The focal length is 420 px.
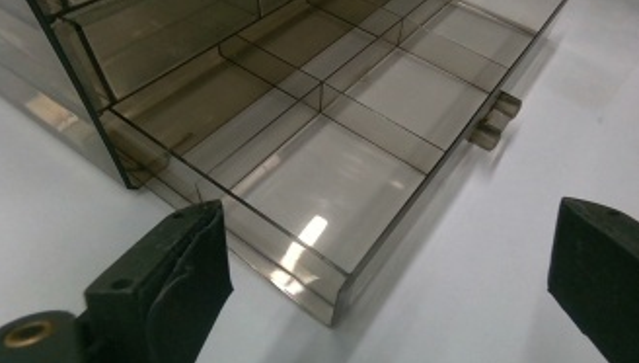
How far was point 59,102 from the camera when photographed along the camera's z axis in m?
0.154

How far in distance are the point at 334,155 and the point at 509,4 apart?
0.556 feet

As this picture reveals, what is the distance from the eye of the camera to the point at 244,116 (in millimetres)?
202

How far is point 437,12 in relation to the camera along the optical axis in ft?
0.885

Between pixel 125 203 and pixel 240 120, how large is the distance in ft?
0.203

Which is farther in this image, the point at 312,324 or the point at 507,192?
the point at 507,192

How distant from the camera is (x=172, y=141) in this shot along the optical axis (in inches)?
7.38

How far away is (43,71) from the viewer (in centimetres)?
14.2

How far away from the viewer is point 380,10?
0.265 metres

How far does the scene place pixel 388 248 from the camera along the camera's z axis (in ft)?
0.532

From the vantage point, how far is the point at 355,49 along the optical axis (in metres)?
0.239

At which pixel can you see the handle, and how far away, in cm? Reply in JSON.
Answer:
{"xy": [495, 120], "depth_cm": 18.6}

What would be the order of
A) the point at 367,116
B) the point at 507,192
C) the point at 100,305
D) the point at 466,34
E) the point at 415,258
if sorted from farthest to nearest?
1. the point at 466,34
2. the point at 367,116
3. the point at 507,192
4. the point at 415,258
5. the point at 100,305

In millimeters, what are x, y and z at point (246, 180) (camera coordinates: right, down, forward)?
(-30, 0, 179)

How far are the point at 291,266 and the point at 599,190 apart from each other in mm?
147

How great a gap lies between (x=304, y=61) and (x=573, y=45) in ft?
0.562

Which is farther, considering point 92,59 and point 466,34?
point 466,34

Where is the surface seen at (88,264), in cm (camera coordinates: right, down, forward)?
(-8.1, 2.9, 15.4)
